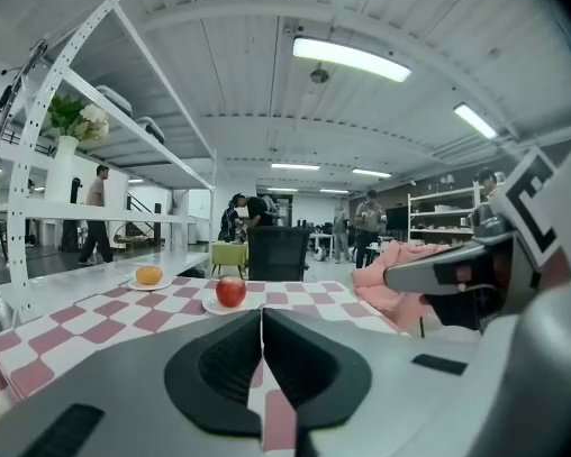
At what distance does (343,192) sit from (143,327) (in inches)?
238.04

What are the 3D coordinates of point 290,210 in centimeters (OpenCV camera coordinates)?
(16.7, -58.0, 543.0)

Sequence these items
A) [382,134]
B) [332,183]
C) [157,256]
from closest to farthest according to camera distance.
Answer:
[157,256]
[382,134]
[332,183]

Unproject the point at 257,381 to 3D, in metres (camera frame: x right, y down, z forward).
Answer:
(-0.032, 0.213, 0.185)

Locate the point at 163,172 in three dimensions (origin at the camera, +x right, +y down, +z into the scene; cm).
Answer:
(-102.8, -49.2, 118.6)

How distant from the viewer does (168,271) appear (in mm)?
1012

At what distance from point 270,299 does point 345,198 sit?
5866 mm

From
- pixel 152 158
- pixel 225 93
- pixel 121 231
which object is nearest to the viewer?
pixel 152 158

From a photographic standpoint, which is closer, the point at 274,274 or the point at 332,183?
the point at 274,274

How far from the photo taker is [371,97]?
6.838 ft

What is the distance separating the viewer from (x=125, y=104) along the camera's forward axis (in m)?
0.56

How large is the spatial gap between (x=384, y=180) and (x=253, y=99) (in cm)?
525.9

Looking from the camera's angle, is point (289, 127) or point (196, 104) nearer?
point (196, 104)

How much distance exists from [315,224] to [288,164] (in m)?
2.22

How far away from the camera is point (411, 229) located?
4405 mm

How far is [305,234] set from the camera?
1290mm

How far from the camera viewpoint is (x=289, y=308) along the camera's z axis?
42.1 centimetres

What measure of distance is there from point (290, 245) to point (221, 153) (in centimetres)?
391.5

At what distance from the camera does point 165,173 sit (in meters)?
1.22

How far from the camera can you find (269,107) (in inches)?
95.79

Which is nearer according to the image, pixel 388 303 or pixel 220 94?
pixel 388 303

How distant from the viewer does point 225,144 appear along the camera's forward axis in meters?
3.60

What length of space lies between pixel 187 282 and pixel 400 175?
6662 millimetres
